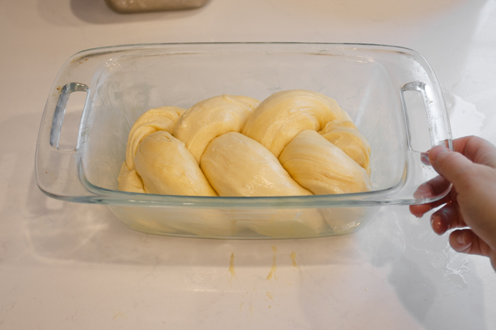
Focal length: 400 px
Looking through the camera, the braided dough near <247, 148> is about 28.1 cm away.
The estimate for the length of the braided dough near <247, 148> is 17.6 cm.
